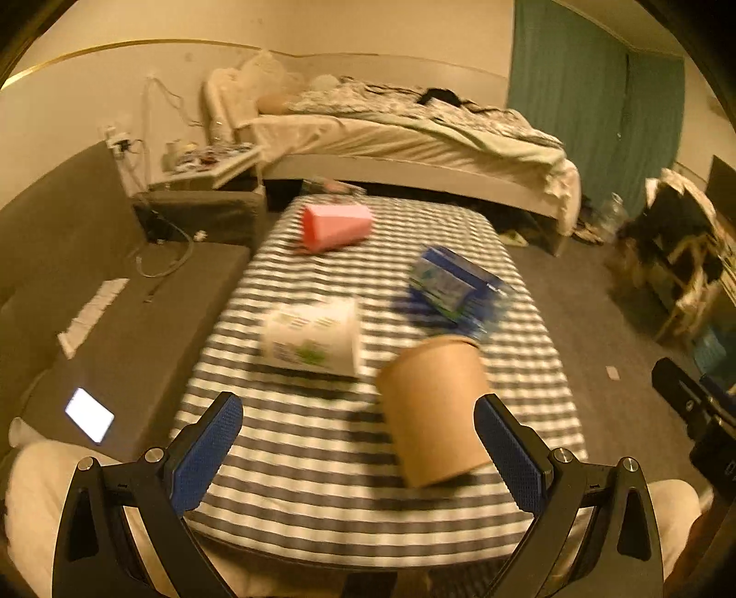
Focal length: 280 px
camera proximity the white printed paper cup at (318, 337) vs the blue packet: white printed paper cup
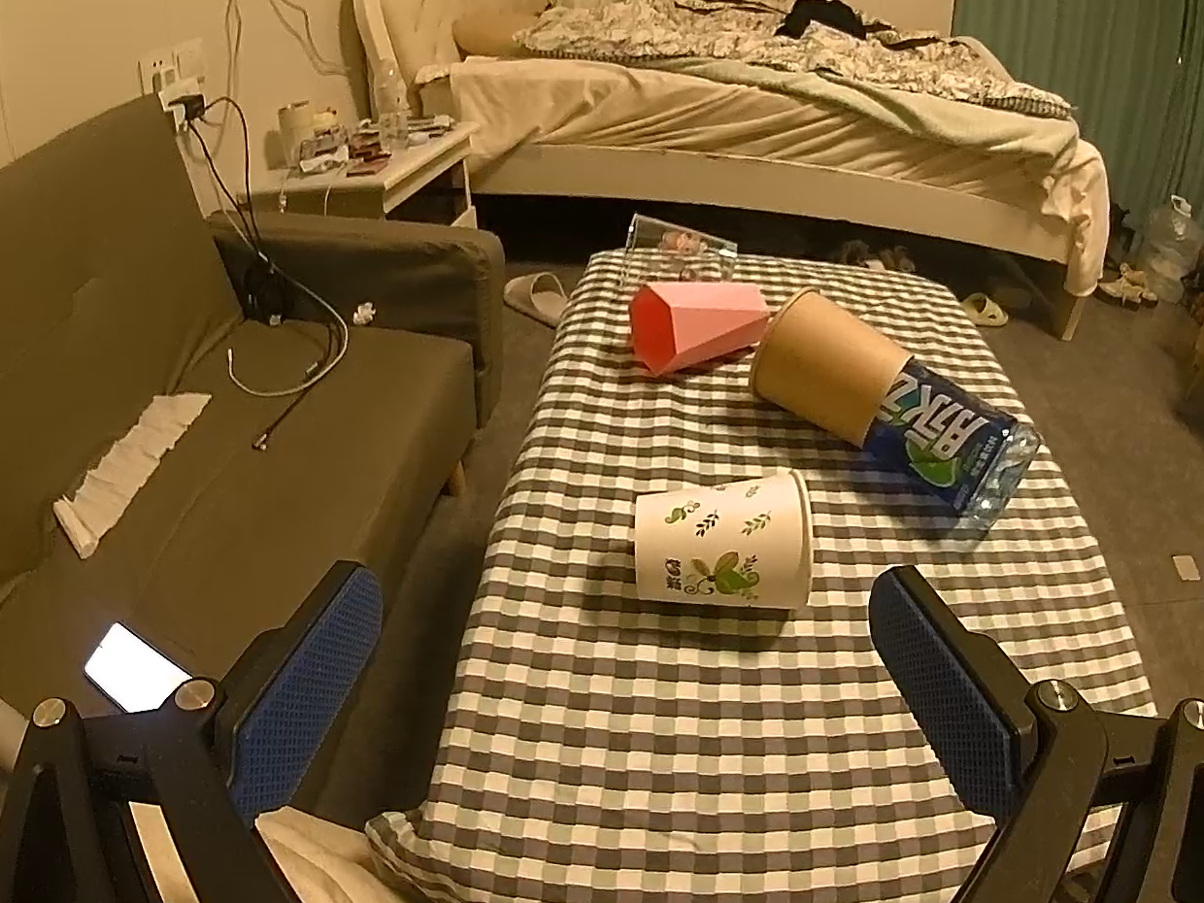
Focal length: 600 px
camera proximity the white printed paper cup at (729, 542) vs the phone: white printed paper cup
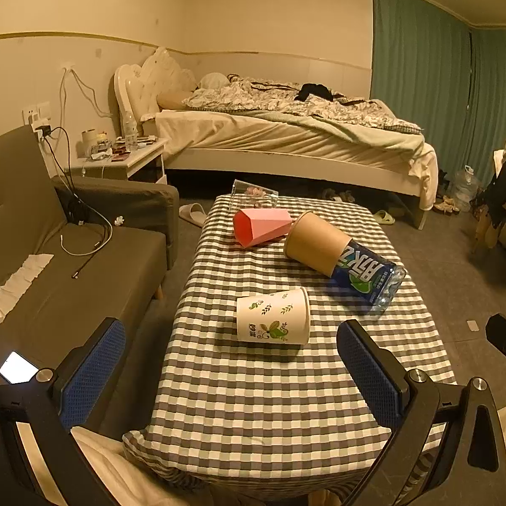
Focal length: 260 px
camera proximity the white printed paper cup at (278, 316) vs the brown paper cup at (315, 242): white printed paper cup
